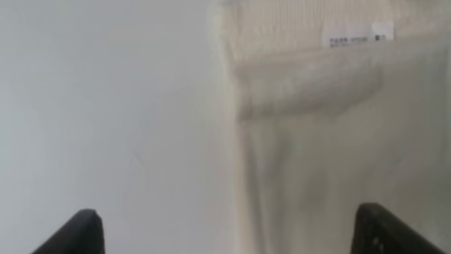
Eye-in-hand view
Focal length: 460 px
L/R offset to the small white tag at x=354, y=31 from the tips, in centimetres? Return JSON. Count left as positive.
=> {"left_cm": -5.2}
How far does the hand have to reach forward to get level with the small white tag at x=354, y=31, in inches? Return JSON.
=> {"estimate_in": 2.9}
